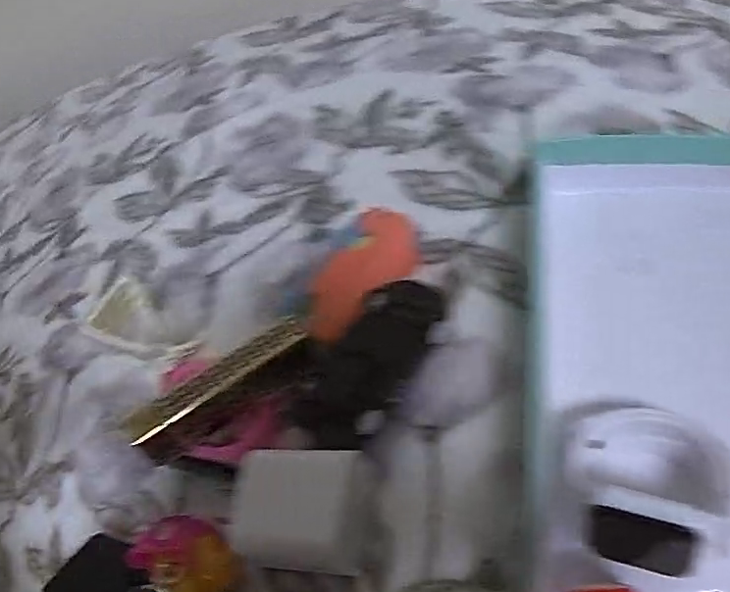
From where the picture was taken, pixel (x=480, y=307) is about 253mm away.
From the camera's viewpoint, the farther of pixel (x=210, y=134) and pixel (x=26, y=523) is pixel (x=210, y=134).
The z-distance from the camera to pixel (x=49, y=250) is 409mm.
